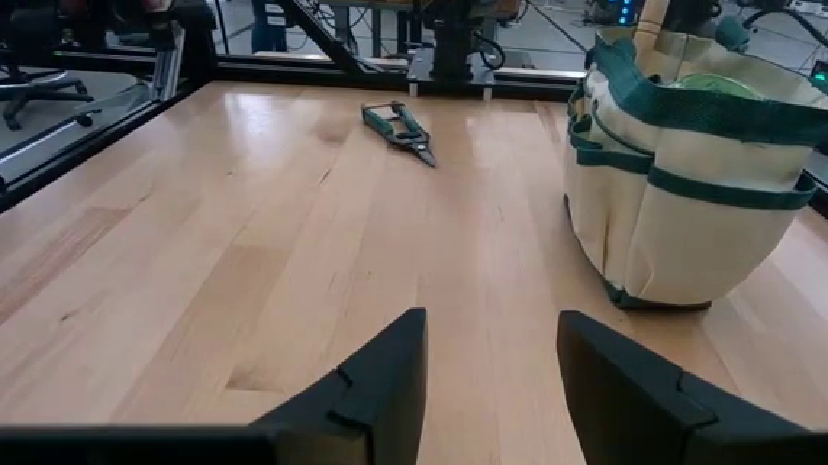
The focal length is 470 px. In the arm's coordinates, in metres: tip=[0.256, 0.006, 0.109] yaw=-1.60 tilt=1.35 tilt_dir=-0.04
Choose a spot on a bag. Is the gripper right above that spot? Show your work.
Bag: at (704, 165)
Going straight down, the gripper lands: below the picture
Gap right in the picture ≈ 0.119 m
Gap up in the picture ≈ 0.146 m
Picture right, in the arm's axes = (cos(yaw), sin(yaw)) = (cos(-1.60), sin(-1.60)) = (-0.029, -1.000)
Picture up, in the arm's axes = (-sin(yaw), cos(yaw)) = (1.000, -0.029)
Move = gap right · picture right + gap up · picture up = 0.119 · (-0.029, -1.000) + 0.146 · (1.000, -0.029) = (0.143, -0.123) m
Target = tip + move = (0.256, 0.006) + (0.143, -0.123) = (0.399, -0.117) m
Length of the move = √(0.143² + (-0.123)²) = 0.189 m
Lined up (within 0.02 m)? 0.189 ≥ 0.02, so no
